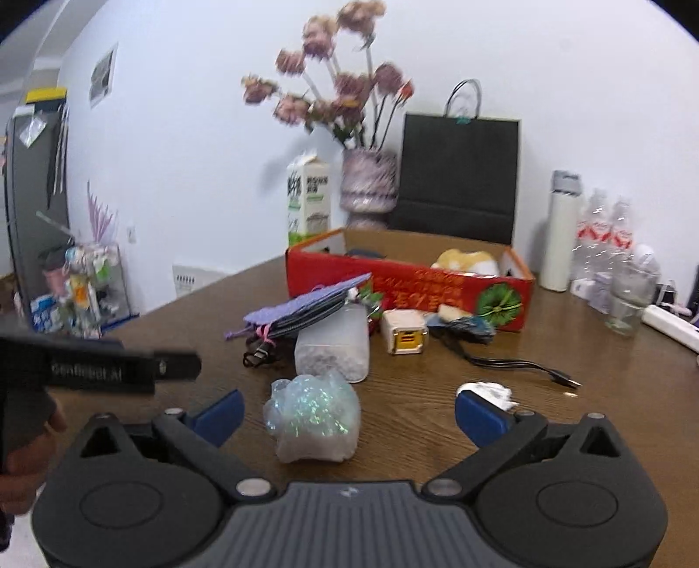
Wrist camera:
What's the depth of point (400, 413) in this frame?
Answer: approx. 24.7 cm
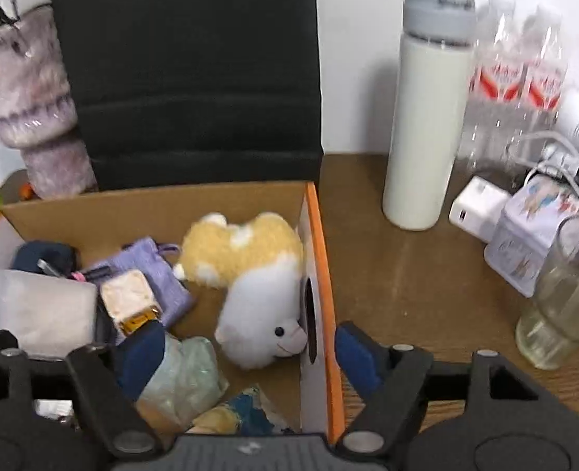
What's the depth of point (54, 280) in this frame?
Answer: approx. 25.7 cm
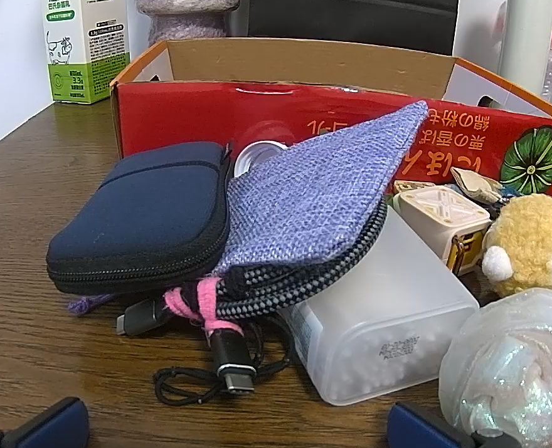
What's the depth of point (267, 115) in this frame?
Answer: approx. 27.9 cm
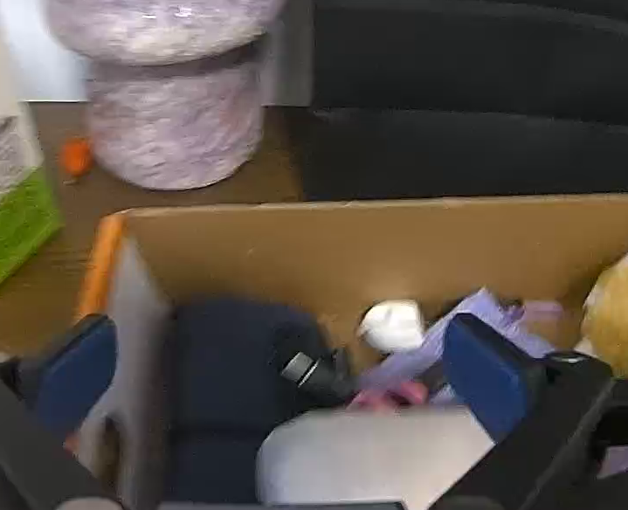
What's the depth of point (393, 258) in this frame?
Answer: approx. 29.0 cm
